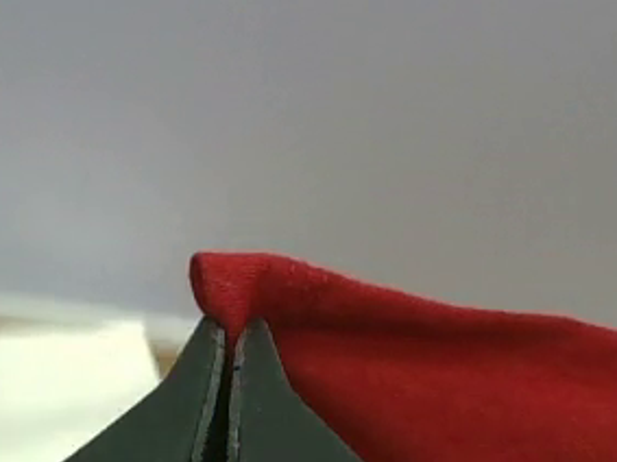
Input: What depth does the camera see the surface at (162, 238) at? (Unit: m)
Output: 0.72
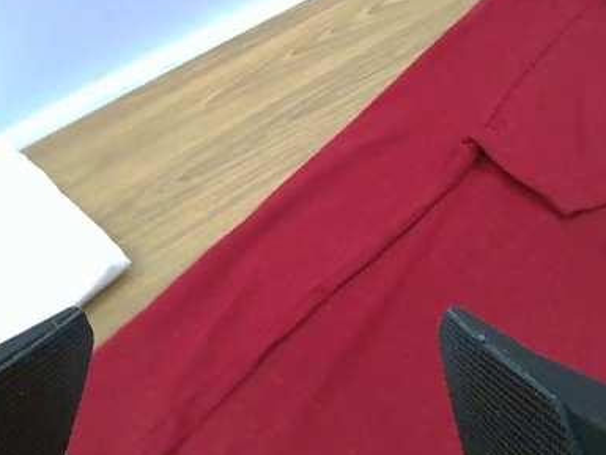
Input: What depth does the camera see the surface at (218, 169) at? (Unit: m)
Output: 0.55
